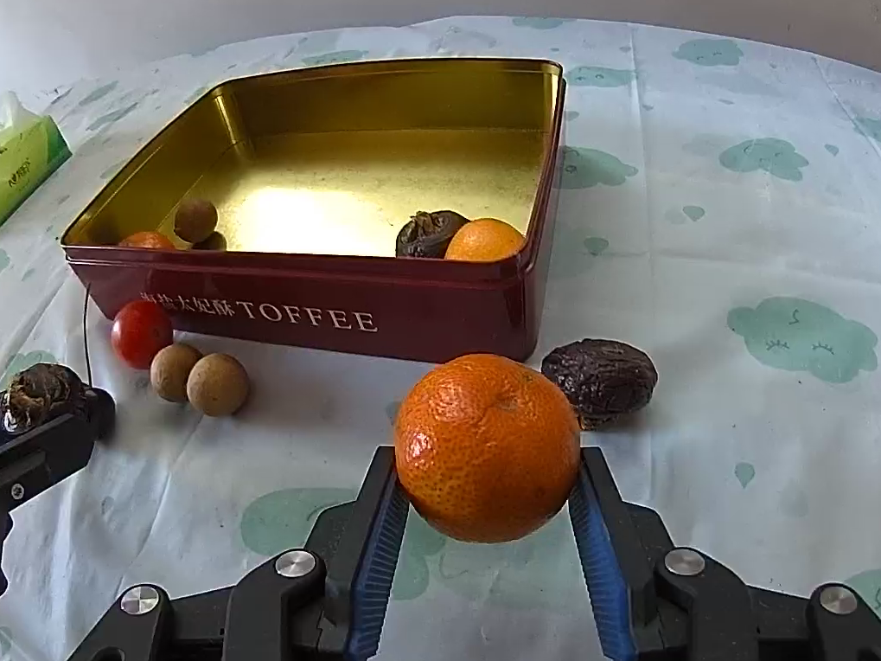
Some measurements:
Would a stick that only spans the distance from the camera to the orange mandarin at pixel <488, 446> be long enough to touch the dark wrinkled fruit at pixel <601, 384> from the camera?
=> No
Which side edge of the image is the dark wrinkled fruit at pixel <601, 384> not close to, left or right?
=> Left
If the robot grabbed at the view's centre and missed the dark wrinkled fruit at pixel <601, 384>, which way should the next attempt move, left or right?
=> Right
